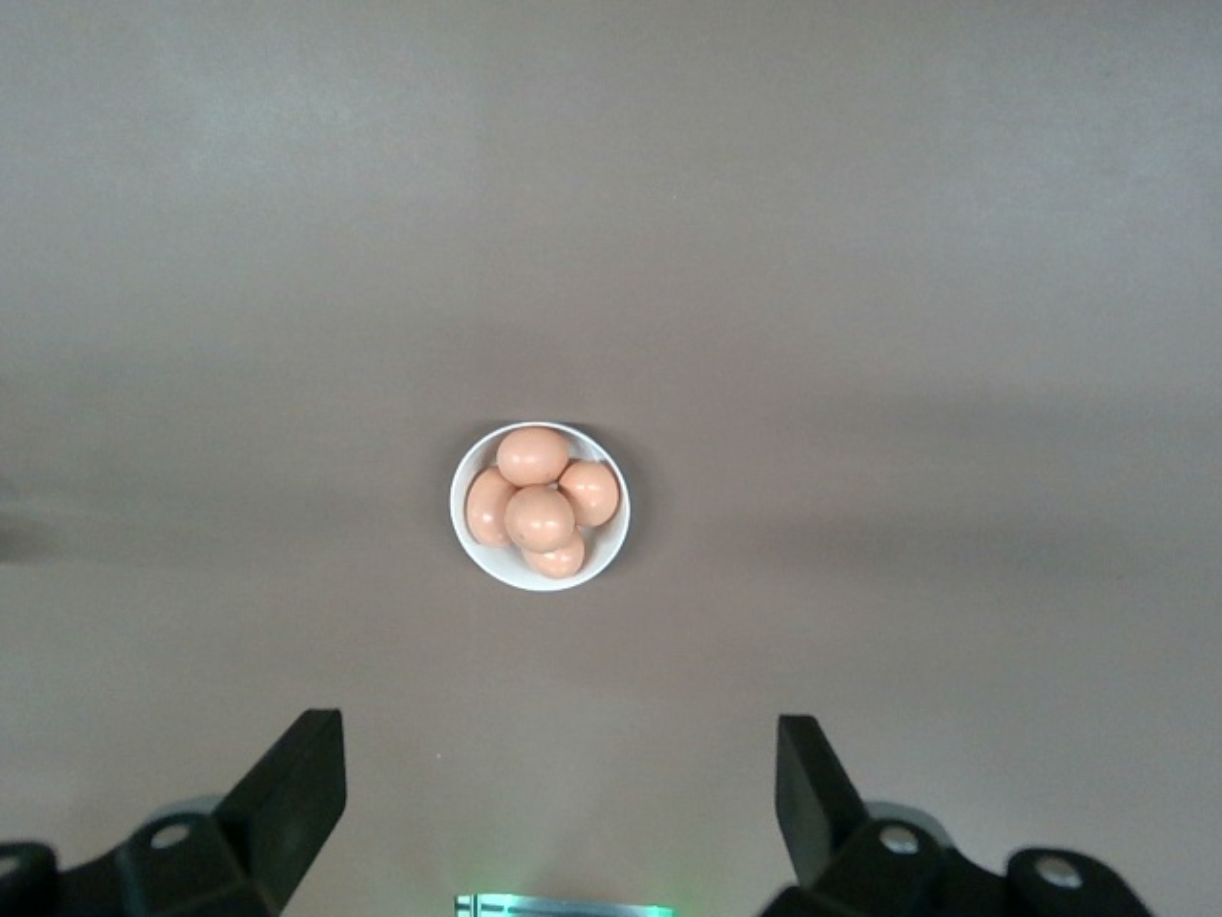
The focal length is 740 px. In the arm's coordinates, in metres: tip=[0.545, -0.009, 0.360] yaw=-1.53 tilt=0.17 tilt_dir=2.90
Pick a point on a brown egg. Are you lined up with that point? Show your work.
Brown egg: pixel (592, 488)
Going straight down, the gripper lands at: (619, 404)
Offset right in the image ≈ -0.017 m
Offset up in the image ≈ -0.046 m
Image right, in the arm's axes = (cos(yaw), sin(yaw)) = (cos(-1.53), sin(-1.53)) = (0.041, -0.999)
Image up, in the arm's axes = (-sin(yaw), cos(yaw)) = (0.999, 0.041)
Move = offset right * image right + offset up * image up = -0.017 * (0.041, -0.999) + (-0.046) * (0.999, 0.041) = (-0.047, 0.015) m
Target = tip + move = (0.545, -0.009) + (-0.047, 0.015) = (0.498, 0.006) m
Length of the move = sqrt((-0.047)^2 + 0.015^2) = 0.049 m
Lined up (within 0.02 m)? 0.049 >= 0.02, so no
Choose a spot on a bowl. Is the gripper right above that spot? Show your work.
Bowl: pixel (499, 562)
Going straight down, the gripper lands at: (619, 404)
Offset right in the image ≈ -0.082 m
Offset up in the image ≈ -0.103 m
Image right, in the arm's axes = (cos(yaw), sin(yaw)) = (cos(-1.53), sin(-1.53)) = (0.041, -0.999)
Image up, in the arm's axes = (-sin(yaw), cos(yaw)) = (0.999, 0.041)
Move = offset right * image right + offset up * image up = -0.082 * (0.041, -0.999) + (-0.103) * (0.999, 0.041) = (-0.106, 0.078) m
Target = tip + move = (0.545, -0.009) + (-0.106, 0.078) = (0.439, 0.069) m
Length of the move = sqrt((-0.106)^2 + 0.078^2) = 0.132 m
Lined up (within 0.02 m)? 0.132 >= 0.02, so no
